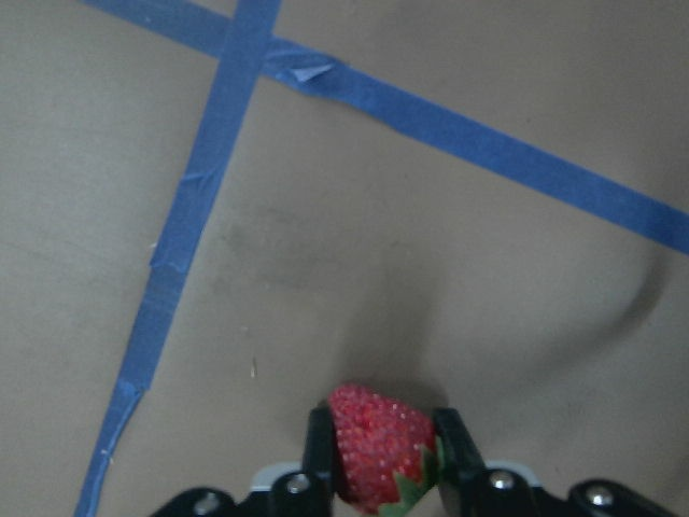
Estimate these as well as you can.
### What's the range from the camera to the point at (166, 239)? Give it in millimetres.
138 millimetres.

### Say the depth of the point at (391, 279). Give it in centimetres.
14.1 centimetres.

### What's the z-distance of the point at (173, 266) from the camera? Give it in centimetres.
14.0 centimetres.

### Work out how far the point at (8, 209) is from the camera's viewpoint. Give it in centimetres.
13.5 centimetres.

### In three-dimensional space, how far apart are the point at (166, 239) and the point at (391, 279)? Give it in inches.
2.5 inches.

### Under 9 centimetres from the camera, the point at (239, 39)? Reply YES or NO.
NO.

